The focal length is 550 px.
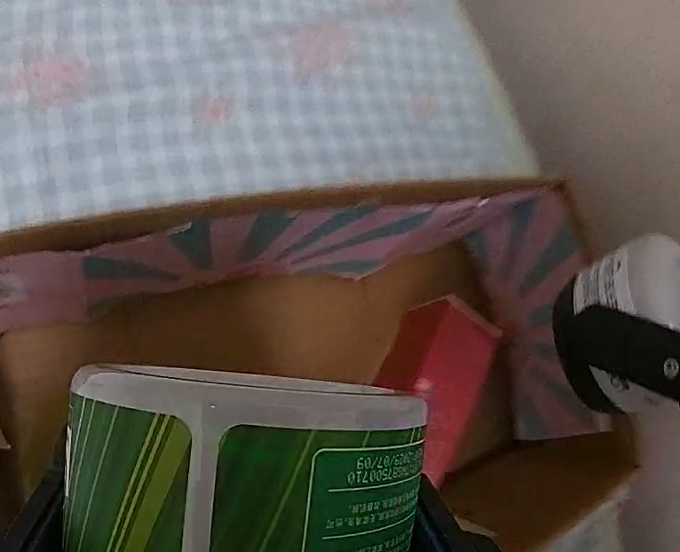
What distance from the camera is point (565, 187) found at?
28.7 cm

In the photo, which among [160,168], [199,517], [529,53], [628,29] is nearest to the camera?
[199,517]

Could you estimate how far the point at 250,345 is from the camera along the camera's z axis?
10.92 inches

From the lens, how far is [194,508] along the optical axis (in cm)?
7.3

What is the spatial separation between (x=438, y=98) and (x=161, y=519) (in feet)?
1.285

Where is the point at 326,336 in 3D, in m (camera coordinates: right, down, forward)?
(-0.007, 0.033, 0.300)

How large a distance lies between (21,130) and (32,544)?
0.814 feet

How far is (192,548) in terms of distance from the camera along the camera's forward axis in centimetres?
7.2

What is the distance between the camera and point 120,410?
7.8 centimetres

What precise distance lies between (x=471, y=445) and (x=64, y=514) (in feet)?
0.896

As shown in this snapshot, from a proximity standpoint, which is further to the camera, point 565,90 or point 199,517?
point 565,90

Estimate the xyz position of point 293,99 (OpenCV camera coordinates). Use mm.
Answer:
(-27, -115, 343)

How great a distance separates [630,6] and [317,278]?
501 mm

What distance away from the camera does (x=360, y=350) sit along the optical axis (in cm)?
30.8

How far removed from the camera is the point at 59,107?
26.8 cm

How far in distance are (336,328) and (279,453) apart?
0.229 meters

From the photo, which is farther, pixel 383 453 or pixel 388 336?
pixel 388 336

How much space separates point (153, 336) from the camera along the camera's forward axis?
0.254 metres

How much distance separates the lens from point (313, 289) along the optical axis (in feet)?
0.994

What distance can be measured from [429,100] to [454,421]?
0.247 metres

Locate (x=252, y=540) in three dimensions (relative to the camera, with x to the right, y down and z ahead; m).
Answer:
(-0.012, 0.039, 0.073)

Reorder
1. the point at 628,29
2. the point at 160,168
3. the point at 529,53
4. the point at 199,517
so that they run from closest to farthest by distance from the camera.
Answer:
the point at 199,517 < the point at 160,168 < the point at 628,29 < the point at 529,53

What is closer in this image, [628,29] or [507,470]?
[507,470]
